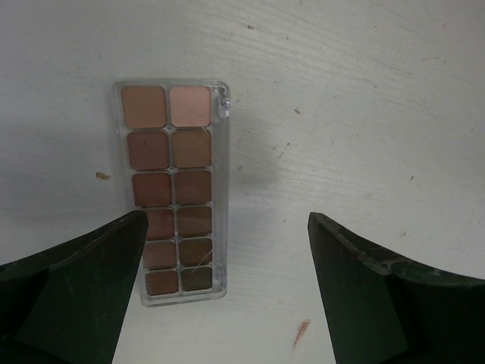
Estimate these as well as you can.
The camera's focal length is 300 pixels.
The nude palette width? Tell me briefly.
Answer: The nude palette has a width of 55 mm.
